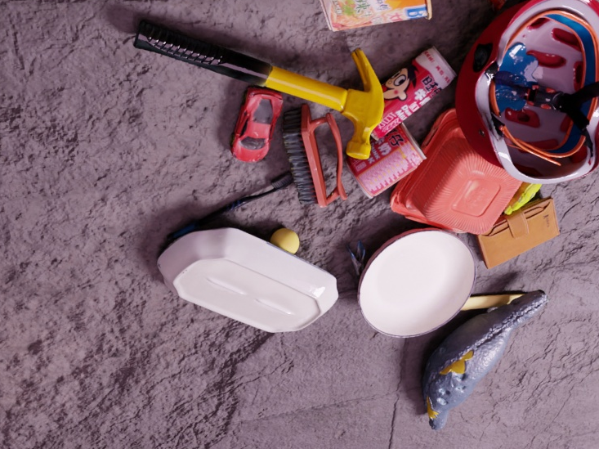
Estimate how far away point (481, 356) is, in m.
1.233
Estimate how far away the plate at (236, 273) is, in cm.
105.1
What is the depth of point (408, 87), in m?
0.935
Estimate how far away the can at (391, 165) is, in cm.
100.3
